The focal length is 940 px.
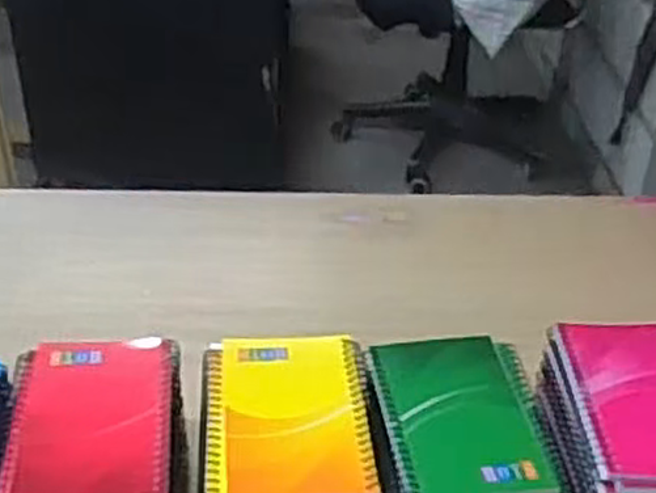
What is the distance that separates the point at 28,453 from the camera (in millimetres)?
498

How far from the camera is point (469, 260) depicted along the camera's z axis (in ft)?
2.924

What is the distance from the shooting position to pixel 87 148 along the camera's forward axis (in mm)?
2675

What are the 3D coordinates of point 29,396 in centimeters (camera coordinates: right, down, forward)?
(-17.3, 8.7, 54.5)

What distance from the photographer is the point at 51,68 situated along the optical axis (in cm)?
255.4

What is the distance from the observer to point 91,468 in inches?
19.31

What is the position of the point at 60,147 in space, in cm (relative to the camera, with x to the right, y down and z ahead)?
(-73.3, -27.0, 262.6)

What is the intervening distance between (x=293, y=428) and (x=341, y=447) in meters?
0.032

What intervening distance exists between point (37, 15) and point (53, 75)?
16.0 centimetres

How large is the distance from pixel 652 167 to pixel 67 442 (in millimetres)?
2216

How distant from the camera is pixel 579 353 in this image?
22.68 inches

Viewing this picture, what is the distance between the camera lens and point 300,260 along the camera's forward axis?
0.861 metres

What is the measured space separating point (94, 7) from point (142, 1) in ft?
0.433

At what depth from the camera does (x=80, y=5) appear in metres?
2.537

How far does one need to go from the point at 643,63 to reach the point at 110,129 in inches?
58.52

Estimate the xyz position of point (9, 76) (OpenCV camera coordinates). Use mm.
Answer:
(-829, -440, 2507)

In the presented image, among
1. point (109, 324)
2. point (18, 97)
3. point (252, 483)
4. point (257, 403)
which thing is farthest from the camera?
point (18, 97)

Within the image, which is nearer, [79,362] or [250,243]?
[79,362]

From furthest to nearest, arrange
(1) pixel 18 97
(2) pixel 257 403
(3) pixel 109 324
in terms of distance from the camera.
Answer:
(1) pixel 18 97 → (3) pixel 109 324 → (2) pixel 257 403

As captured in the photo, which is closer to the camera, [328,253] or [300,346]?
[300,346]

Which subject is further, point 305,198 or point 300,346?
point 305,198

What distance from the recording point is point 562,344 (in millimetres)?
588

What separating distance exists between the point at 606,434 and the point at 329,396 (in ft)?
0.520
